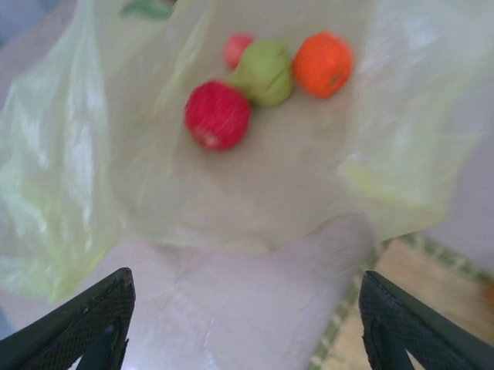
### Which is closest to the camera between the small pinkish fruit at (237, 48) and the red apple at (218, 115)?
The red apple

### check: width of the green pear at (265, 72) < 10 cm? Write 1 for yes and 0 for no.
1

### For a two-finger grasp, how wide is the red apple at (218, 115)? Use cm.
6.2 cm

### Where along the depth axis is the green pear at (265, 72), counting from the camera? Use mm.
299 mm

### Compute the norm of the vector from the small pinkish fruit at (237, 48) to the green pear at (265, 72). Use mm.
65 mm

